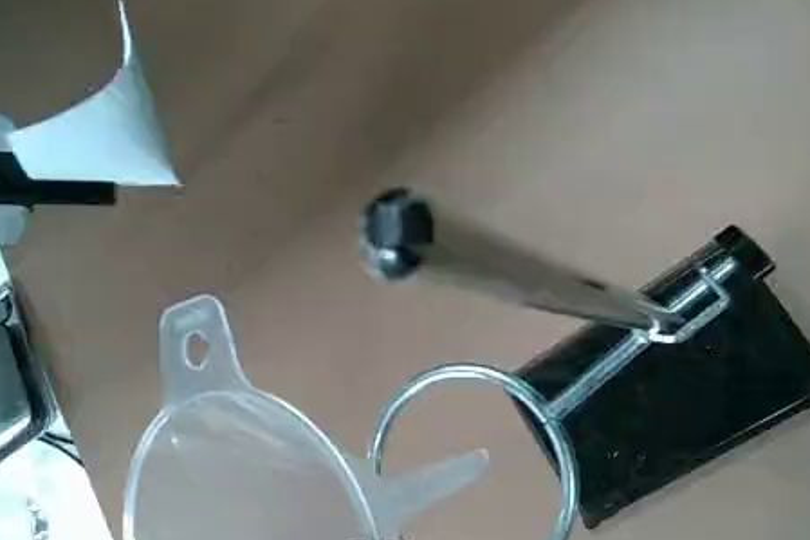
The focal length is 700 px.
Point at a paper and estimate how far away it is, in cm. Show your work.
Location: (105, 139)
Opposite edges: (7, 137), (150, 93)
Size in pixels = sqrt((150 - 7)^2 + (137 - 93)^2) = 150 px
Physical size ≈ 6.8 cm
Distance from the camera = focal length * physical size / size in pixels = 700 * 6.8 / 150 = 31.7 cm
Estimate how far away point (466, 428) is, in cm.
59.8
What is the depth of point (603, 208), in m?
0.550
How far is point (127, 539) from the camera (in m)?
0.200
